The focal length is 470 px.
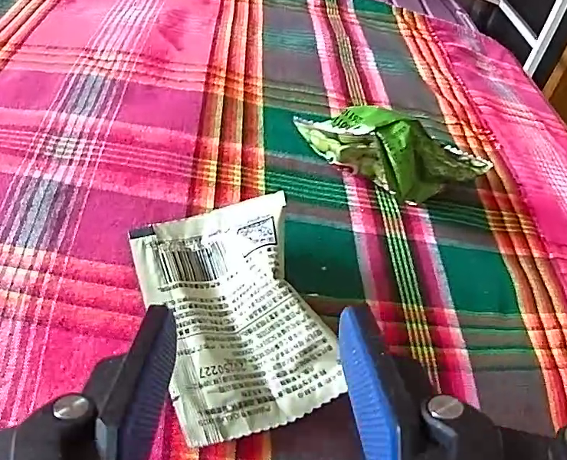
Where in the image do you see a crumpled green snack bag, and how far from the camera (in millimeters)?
(392, 146), 185 millimeters

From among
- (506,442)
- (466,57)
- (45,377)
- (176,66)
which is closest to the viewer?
(506,442)

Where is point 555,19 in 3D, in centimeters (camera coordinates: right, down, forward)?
(55.4, -40.8, 76.4)

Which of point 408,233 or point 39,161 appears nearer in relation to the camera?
point 39,161

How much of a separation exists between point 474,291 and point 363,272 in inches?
2.03

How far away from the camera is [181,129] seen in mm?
205

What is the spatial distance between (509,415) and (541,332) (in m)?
0.047

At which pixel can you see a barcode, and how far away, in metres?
(193, 263), 0.160 metres

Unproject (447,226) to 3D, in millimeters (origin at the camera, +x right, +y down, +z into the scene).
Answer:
(75, -1, 207)

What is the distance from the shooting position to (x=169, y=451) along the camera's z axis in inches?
4.67

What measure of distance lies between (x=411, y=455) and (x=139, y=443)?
4.8 cm

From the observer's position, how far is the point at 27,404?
0.114 m

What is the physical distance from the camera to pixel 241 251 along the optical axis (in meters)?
0.160

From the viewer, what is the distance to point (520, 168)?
0.253 meters

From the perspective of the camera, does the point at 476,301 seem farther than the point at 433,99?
No

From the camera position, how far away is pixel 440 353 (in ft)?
0.532

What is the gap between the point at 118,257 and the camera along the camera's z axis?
155 mm

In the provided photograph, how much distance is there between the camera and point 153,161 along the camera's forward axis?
18.8 centimetres
